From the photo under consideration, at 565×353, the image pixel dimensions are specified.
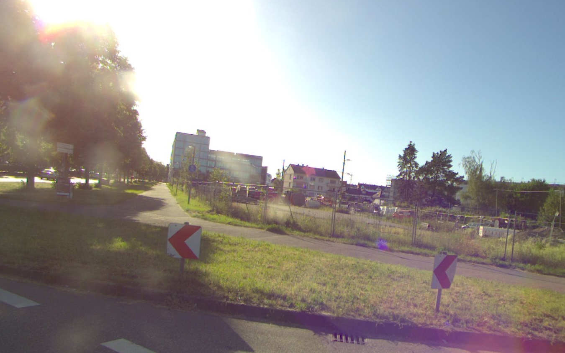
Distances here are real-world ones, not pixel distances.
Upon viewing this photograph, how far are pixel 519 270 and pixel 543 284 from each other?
2.15 metres

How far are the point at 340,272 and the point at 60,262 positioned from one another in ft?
17.2

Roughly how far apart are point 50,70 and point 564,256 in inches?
1009

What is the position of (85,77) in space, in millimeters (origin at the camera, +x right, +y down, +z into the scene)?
(-9929, -4778, 22825)

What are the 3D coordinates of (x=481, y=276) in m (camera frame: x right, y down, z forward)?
(5.87, 2.83, 11.42)

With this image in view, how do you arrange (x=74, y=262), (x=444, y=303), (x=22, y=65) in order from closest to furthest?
(x=444, y=303)
(x=74, y=262)
(x=22, y=65)

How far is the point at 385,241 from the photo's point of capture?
658 inches

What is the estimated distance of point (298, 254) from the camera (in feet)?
37.2

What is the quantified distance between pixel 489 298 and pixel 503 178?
66.6 metres

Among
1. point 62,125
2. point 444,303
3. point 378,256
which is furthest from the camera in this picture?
point 62,125

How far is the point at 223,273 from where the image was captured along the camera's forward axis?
23.7ft

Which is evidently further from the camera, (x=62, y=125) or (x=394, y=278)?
(x=62, y=125)

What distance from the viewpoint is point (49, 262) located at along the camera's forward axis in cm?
680

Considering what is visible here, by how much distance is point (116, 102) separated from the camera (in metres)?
24.7

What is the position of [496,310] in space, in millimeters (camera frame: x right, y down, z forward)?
(3503, 2103, 6301)

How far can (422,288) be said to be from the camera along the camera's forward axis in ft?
25.4

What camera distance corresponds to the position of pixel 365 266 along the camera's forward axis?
10.0 m

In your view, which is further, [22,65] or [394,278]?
[22,65]

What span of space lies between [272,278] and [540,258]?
11.8 metres

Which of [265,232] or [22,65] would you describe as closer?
[265,232]

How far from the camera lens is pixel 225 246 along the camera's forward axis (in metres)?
11.3

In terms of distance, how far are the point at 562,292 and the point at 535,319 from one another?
214 inches

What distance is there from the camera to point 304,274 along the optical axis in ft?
26.8
